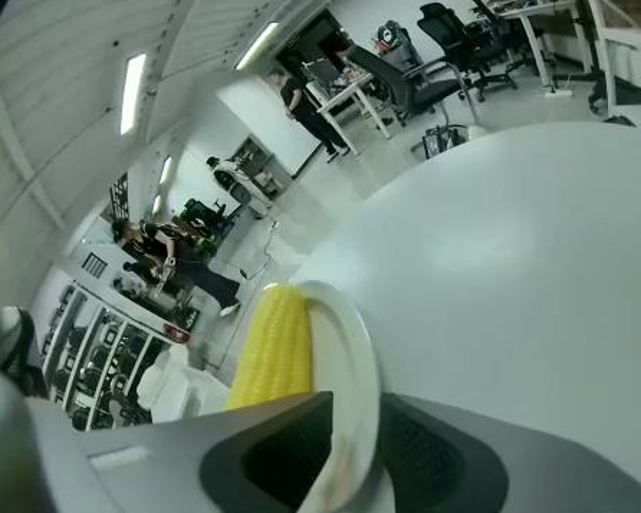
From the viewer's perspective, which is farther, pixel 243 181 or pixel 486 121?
pixel 243 181

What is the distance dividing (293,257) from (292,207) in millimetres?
1300

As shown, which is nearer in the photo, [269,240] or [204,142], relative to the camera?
[269,240]

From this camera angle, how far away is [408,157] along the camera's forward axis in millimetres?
1690

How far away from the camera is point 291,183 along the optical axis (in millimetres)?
4261

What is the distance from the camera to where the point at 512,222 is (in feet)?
0.324

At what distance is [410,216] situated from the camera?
0.543 feet

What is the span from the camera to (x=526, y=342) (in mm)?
63

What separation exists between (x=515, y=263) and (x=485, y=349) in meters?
0.049

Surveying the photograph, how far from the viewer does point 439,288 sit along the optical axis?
0.366 feet

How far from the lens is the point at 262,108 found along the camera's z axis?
3975 mm

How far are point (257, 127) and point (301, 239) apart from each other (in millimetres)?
3060

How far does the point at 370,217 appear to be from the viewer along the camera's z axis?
0.664ft

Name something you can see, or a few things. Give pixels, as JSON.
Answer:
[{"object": "white plate", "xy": [352, 370]}]

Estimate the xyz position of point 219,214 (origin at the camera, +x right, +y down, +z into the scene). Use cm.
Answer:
(-214.8, -90.5, 457.3)

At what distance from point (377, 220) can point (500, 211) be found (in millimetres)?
103

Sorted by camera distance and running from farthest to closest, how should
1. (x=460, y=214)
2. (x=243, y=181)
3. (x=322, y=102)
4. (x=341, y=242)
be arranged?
(x=243, y=181) → (x=322, y=102) → (x=341, y=242) → (x=460, y=214)

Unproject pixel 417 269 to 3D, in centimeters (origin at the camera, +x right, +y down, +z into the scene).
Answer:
(6.2, 0.7, 13.1)
